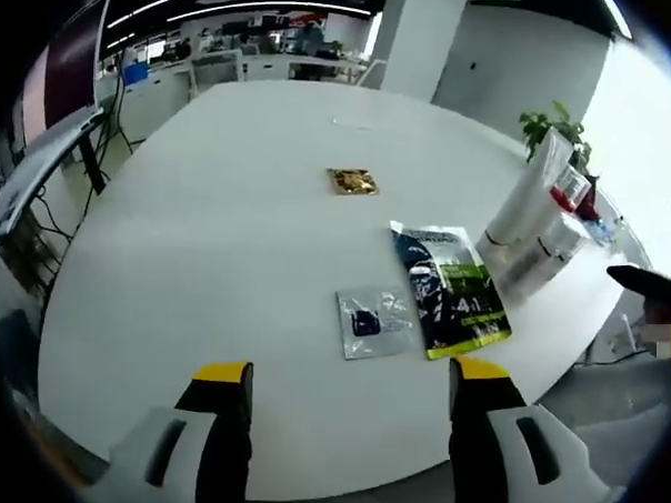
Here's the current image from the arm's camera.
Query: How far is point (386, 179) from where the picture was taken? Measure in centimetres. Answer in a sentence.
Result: In camera coordinates, point (386, 179) has a depth of 34.0 centimetres.
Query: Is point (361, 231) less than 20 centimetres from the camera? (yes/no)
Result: no
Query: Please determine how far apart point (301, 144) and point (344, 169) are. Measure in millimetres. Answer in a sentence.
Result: Measured in 3D, the distance from point (301, 144) to point (344, 169) is 105 millimetres.
